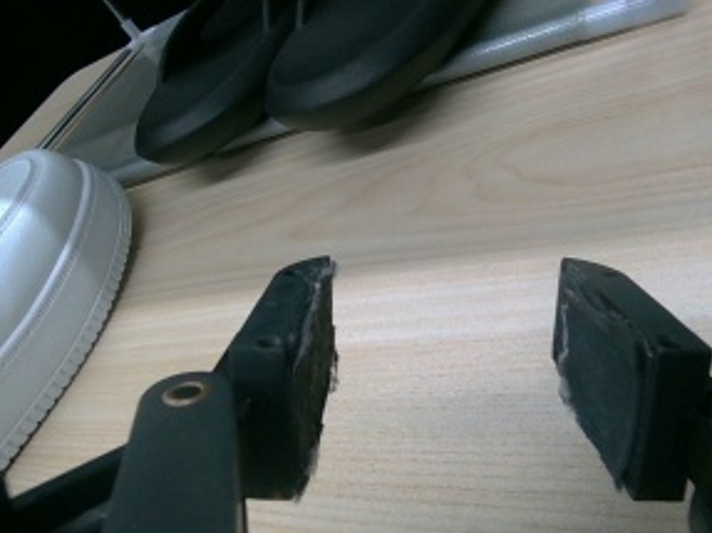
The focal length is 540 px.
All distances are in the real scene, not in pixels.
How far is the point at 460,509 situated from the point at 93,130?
0.43 meters

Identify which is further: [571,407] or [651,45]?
[651,45]

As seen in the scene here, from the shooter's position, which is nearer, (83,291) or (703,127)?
(703,127)

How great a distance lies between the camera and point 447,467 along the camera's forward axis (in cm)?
12.7

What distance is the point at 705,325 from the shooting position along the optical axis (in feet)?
0.37

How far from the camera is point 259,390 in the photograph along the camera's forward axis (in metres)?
0.07

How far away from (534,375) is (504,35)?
0.473 feet

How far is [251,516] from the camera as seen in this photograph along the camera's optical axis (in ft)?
0.47

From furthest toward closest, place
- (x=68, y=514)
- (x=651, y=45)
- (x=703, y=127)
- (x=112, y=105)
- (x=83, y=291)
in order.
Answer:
(x=112, y=105) → (x=83, y=291) → (x=651, y=45) → (x=703, y=127) → (x=68, y=514)

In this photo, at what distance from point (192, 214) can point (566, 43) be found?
189 millimetres

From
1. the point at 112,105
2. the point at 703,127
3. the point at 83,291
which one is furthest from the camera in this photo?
the point at 112,105

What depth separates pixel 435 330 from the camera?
0.15 metres

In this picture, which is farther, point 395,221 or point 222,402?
point 395,221

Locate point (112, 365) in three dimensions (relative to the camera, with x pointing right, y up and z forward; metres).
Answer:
(-0.099, -0.041, 0.230)

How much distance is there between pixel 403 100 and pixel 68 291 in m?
0.17

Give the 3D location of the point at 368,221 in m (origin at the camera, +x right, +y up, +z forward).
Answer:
(0.005, 0.016, 0.199)

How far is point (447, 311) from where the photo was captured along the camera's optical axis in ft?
0.51

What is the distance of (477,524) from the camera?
11.6 centimetres

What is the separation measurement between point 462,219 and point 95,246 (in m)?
0.18

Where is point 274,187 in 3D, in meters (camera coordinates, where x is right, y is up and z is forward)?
(-0.037, 0.036, 0.250)

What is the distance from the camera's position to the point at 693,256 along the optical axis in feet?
0.41

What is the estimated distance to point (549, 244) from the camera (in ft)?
0.49

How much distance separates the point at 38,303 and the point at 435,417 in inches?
7.13
